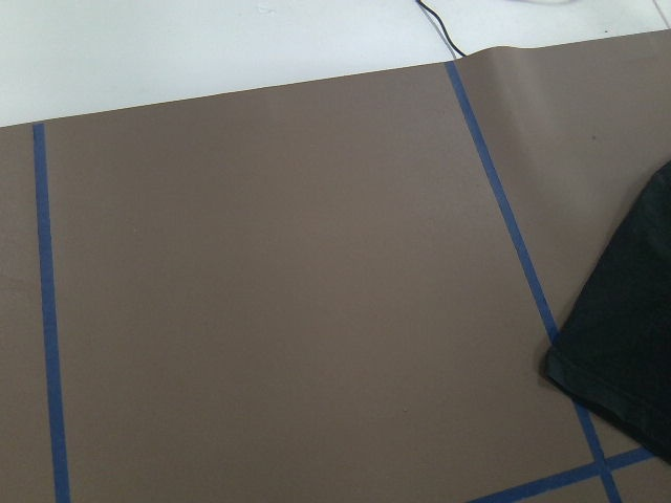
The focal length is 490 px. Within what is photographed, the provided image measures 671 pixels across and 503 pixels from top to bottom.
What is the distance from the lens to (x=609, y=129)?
494 millimetres

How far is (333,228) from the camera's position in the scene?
16.94 inches

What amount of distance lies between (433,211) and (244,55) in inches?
11.19

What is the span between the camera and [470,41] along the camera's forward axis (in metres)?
0.63

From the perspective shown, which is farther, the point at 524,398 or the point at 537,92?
the point at 537,92

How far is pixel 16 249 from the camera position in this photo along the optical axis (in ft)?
1.31

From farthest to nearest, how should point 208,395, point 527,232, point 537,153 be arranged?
point 537,153 > point 527,232 > point 208,395

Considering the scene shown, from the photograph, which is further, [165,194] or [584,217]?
[584,217]

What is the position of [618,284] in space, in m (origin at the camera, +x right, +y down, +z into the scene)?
(0.253, 0.027, 0.436)

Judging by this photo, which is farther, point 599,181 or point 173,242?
point 599,181

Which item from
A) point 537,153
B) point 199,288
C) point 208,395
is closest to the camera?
point 208,395

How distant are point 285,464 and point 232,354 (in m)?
0.09

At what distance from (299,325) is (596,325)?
256mm

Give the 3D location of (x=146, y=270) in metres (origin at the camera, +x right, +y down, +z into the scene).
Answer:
(-0.156, 0.014, 0.402)

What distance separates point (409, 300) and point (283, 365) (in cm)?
11.8

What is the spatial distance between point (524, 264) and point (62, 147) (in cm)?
42.4

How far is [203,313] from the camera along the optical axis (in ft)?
1.30

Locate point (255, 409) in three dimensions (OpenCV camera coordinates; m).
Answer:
(-0.062, 0.119, 0.375)

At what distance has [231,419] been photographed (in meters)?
0.37

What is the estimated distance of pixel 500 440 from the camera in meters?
0.38

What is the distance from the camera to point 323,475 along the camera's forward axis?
0.36 metres

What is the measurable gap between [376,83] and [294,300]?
0.773 ft

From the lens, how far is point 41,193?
0.42 metres
